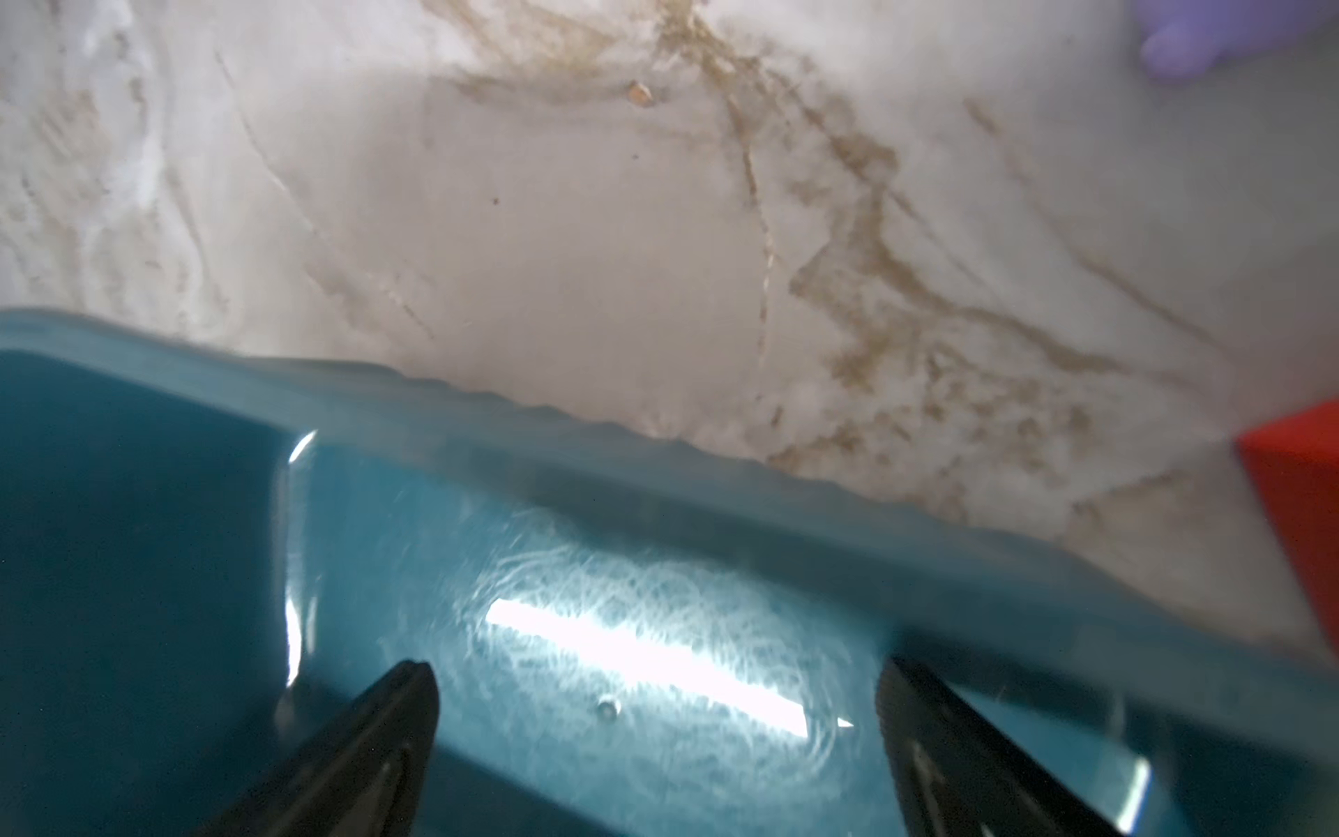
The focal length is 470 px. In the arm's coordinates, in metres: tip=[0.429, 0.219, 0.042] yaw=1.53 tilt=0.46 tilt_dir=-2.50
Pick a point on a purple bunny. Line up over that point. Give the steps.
Purple bunny: pixel (1197, 33)
Going straight down, the gripper lands at: (686, 631)
Gap right in the image ≈ 0.082 m
Gap up in the image ≈ 0.109 m
Image right, in the arm's axes = (cos(yaw), sin(yaw)) = (cos(1.53), sin(1.53)) = (0.041, 0.999)
Image up, in the arm's axes = (-sin(yaw), cos(yaw)) = (-0.999, 0.041)
Move = gap right · image right + gap up · image up = 0.082 · (0.041, 0.999) + 0.109 · (-0.999, 0.041) = (-0.106, 0.086) m
New position = tip + move = (0.429, 0.219) + (-0.106, 0.086) = (0.323, 0.305) m
Distance to move = √((-0.106)² + 0.086²) = 0.136 m
Already lined up (within 0.02 m)? 0.136 ≥ 0.02, so no
